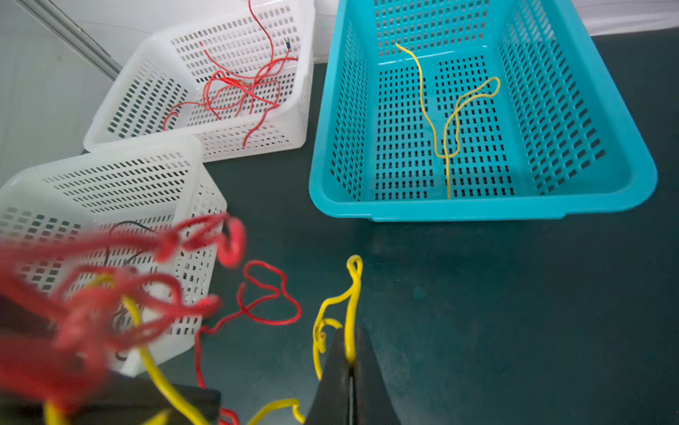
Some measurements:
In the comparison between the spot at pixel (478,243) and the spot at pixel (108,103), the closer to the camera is the spot at pixel (478,243).
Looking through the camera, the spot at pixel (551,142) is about 252 mm away.
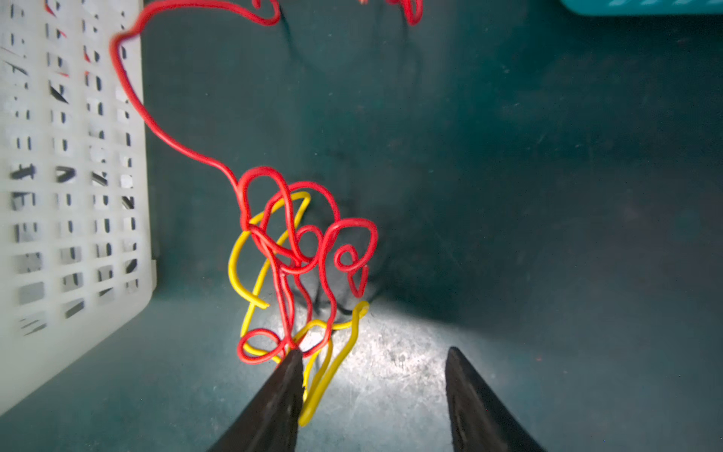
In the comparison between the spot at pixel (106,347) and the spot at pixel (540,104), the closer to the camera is the spot at pixel (540,104).
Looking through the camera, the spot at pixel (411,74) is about 125 mm away.
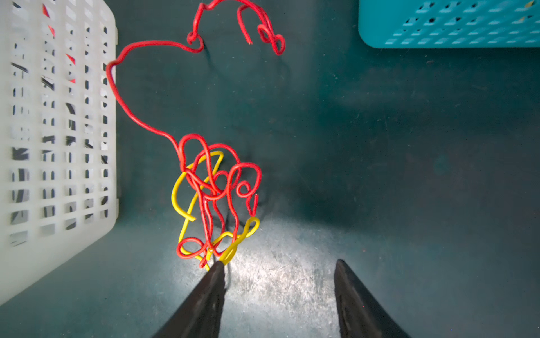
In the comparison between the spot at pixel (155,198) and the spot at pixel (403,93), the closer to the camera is the spot at pixel (403,93).
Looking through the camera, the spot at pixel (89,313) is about 180 mm away.
